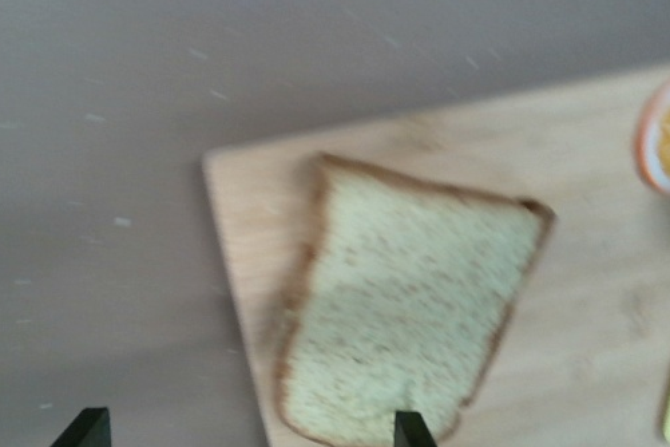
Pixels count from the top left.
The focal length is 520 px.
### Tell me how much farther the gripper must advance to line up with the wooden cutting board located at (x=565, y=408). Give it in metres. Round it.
0.13 m ahead.

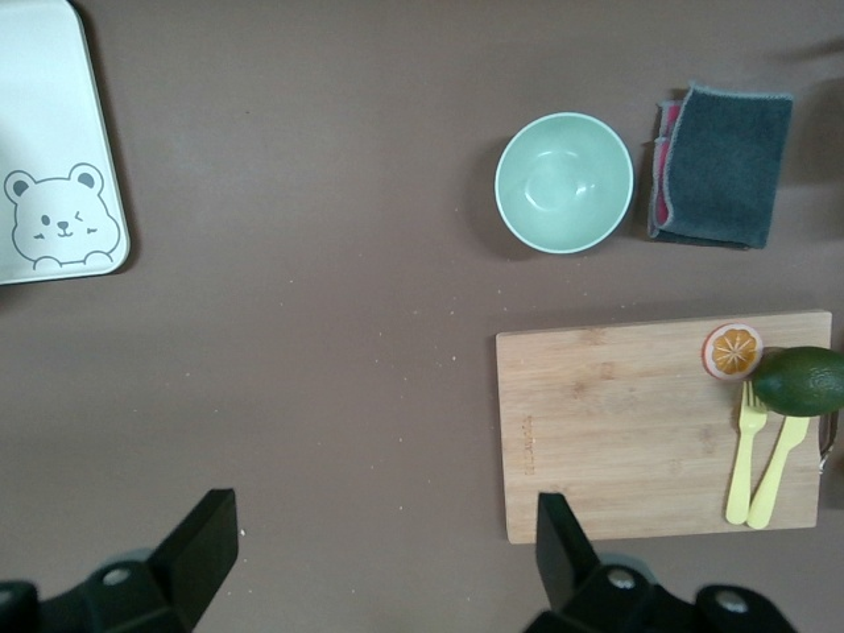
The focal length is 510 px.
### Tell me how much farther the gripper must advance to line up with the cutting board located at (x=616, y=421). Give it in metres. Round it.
0.35 m ahead.

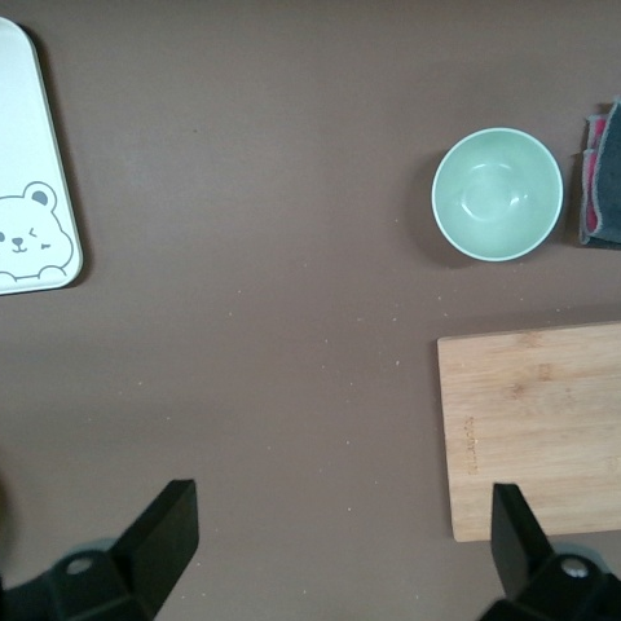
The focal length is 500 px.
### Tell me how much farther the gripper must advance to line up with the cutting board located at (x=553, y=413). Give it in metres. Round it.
0.36 m ahead.

